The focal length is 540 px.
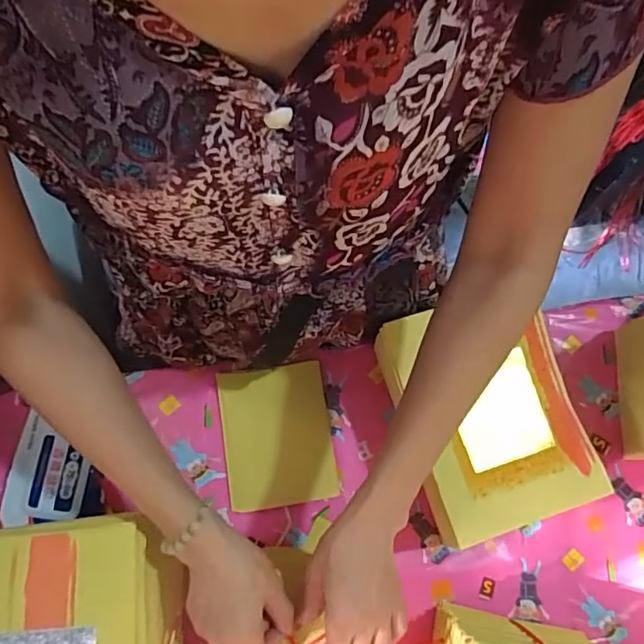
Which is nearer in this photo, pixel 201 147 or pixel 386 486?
pixel 201 147

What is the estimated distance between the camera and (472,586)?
1.910 feet

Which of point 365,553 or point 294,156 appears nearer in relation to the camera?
point 294,156

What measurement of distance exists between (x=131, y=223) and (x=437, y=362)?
222 millimetres

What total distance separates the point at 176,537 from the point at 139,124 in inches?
11.60

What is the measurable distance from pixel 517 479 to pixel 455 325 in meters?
0.226

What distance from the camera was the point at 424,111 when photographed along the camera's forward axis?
0.250 m

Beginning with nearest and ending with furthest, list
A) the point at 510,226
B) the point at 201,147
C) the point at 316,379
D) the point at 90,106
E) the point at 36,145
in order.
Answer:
the point at 90,106
the point at 201,147
the point at 36,145
the point at 510,226
the point at 316,379

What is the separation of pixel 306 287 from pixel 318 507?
0.328m

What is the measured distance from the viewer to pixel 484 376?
38.3 centimetres

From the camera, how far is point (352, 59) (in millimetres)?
232

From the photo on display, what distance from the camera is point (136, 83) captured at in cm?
23.0

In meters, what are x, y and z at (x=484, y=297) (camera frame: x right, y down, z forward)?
(0.110, -0.016, 0.366)

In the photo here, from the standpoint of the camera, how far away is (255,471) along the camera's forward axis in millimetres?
611

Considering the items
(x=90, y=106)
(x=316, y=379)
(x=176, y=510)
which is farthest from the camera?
(x=316, y=379)

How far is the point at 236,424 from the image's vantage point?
62.6 centimetres

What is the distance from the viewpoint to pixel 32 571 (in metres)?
0.436

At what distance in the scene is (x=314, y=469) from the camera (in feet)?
2.025

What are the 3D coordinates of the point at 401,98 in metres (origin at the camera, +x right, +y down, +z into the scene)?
(0.035, -0.095, 0.243)

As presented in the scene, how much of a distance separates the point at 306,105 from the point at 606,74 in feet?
0.466

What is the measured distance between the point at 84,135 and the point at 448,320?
0.253 m

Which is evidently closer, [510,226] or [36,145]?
[36,145]

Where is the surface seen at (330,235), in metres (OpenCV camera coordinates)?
(0.005, -0.049, 0.318)
